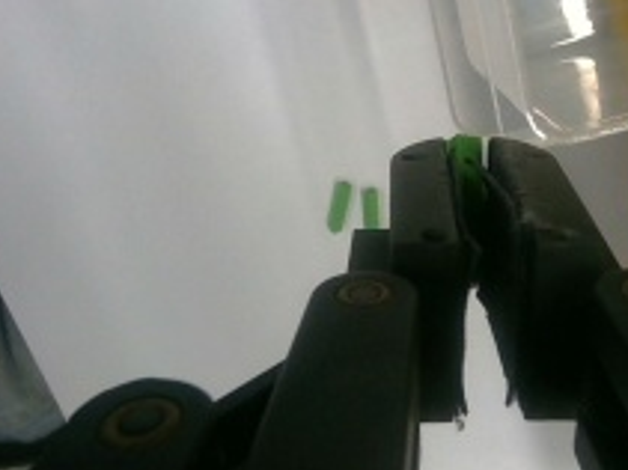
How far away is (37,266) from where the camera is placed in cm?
34.0

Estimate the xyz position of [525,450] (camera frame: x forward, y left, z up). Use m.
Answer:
(0.365, -0.123, -0.125)

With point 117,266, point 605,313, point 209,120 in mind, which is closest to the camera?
point 605,313

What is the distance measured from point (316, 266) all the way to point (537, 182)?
0.24m

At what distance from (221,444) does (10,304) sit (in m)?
0.32

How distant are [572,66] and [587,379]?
24.6 cm

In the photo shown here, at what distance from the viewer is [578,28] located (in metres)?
0.28

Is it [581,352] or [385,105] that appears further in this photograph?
[385,105]

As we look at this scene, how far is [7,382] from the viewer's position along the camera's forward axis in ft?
1.55

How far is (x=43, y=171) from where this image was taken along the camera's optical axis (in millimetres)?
322

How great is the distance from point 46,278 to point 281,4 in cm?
17.7

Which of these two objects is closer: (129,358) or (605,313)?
(605,313)

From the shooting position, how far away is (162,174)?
12.55 inches

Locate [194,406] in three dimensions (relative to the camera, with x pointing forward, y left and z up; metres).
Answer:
(0.064, 0.011, -0.016)

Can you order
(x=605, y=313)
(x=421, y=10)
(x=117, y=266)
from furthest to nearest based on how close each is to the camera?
1. (x=117, y=266)
2. (x=421, y=10)
3. (x=605, y=313)

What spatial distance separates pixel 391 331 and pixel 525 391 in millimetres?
25

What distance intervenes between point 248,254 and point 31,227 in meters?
0.10

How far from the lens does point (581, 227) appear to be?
3.15 inches

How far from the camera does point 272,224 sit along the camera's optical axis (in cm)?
32.5

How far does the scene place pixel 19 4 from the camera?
0.29 metres

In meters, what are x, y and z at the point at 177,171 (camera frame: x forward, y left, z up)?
(0.317, 0.063, 0.030)

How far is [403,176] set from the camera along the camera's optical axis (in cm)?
9.9

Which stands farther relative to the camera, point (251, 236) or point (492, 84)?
point (251, 236)
